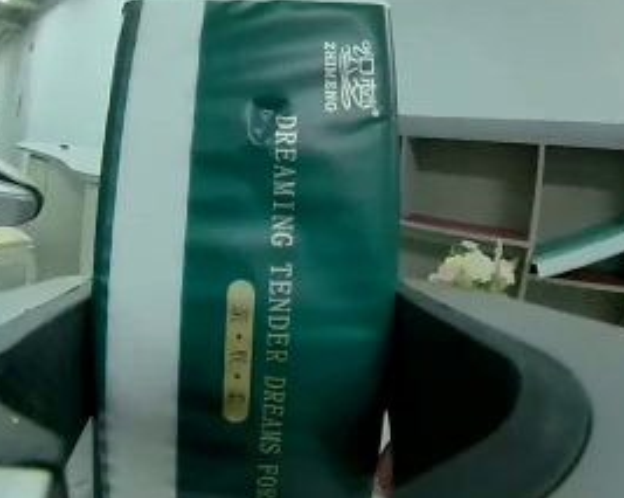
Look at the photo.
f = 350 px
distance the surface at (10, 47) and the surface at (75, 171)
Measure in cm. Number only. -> 469.1
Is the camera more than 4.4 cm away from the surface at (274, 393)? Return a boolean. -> true
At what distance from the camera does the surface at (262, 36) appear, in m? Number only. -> 0.085
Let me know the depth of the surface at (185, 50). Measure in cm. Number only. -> 8.3
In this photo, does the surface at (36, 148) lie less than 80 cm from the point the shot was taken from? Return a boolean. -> false
